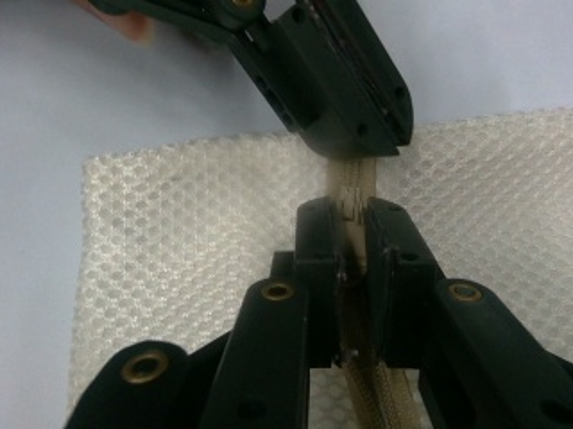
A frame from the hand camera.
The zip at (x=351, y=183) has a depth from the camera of 10.4 centimetres.
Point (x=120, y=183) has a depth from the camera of 12.6 centimetres.
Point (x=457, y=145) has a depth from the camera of 12.3 centimetres.
